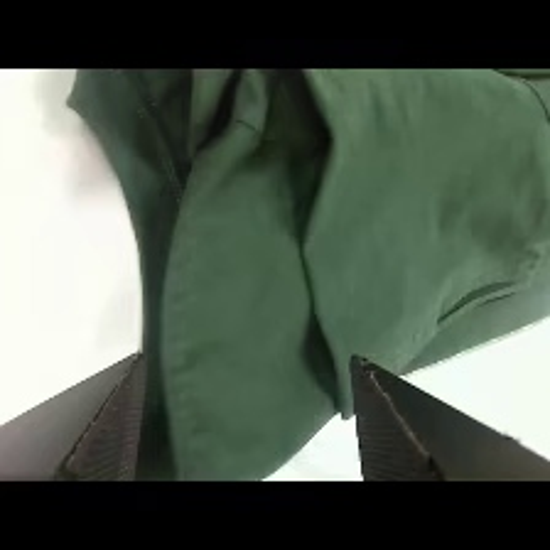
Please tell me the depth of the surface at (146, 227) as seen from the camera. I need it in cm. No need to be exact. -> It's roughly 21 cm from the lens.
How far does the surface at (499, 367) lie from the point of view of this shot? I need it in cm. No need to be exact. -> It's 37 cm away.
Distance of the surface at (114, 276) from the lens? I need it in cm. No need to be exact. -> Estimated at 22 cm.
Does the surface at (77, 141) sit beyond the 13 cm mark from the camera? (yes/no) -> yes
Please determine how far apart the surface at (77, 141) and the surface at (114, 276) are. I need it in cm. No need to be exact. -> 5 cm or so.
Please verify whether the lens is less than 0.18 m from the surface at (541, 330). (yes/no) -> no
